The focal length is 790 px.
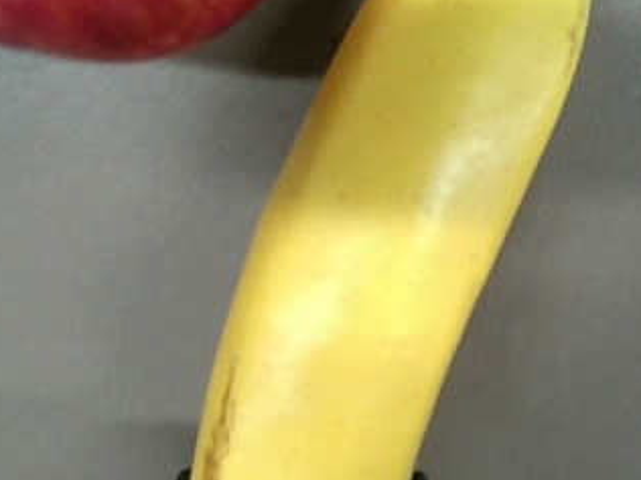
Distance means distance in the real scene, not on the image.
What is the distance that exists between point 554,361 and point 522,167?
6.2 cm

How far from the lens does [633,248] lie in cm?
15.8

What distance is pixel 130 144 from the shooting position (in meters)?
0.162

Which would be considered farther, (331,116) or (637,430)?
(637,430)

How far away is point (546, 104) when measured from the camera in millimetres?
117

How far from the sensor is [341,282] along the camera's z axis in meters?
0.119

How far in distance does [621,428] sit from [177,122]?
0.115m

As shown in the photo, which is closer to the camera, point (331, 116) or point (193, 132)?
point (331, 116)

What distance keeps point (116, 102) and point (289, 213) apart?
0.055m

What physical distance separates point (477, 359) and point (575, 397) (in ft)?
0.075

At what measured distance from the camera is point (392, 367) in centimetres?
12.2

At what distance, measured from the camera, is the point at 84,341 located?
173mm

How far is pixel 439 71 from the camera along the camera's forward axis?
115 mm

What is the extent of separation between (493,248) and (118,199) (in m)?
0.081

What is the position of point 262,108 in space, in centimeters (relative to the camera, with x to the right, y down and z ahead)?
(-1.1, -2.6, 15.7)

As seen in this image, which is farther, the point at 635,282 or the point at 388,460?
the point at 635,282

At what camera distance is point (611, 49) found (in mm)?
149

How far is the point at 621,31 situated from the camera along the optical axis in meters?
0.148

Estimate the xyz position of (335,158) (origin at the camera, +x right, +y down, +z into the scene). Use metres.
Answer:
(0.002, -0.012, 0.121)

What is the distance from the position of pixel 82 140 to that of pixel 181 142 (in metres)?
0.021

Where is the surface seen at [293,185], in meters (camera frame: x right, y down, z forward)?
(-0.004, -0.009, 0.125)
